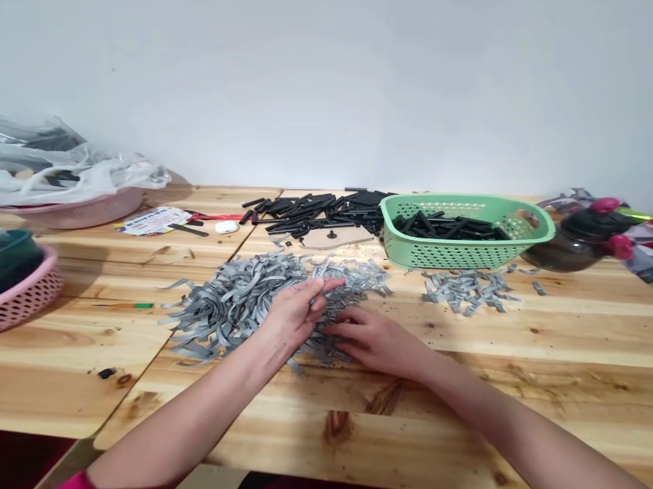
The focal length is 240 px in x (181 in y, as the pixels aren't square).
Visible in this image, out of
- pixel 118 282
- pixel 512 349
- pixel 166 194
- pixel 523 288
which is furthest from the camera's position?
pixel 166 194

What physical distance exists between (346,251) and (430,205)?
0.225 meters

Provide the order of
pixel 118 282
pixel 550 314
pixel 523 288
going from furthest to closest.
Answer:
pixel 118 282, pixel 523 288, pixel 550 314

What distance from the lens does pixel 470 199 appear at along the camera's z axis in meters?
0.489

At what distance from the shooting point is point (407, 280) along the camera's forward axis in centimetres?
42.9

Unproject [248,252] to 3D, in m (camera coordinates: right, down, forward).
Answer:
(-0.166, 0.024, 0.519)

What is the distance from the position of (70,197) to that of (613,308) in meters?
1.041

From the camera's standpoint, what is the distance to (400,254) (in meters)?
0.435

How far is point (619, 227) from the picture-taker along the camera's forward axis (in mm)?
357

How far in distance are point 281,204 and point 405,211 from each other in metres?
0.349

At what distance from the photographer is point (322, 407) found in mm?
268

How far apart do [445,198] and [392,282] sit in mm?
261

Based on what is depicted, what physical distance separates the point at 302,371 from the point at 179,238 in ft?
1.561

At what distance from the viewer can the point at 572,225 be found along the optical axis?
0.387 metres

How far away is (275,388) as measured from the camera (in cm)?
28.9

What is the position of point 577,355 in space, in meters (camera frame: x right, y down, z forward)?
(0.347, 0.204, 0.305)

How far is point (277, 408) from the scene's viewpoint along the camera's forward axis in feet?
0.886

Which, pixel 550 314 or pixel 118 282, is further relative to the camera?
pixel 118 282

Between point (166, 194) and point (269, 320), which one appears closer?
point (269, 320)

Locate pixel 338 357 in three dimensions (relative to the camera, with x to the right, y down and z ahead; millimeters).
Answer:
(17, 204, 316)

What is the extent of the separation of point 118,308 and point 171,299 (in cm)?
8.8

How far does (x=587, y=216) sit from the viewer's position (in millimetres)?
374
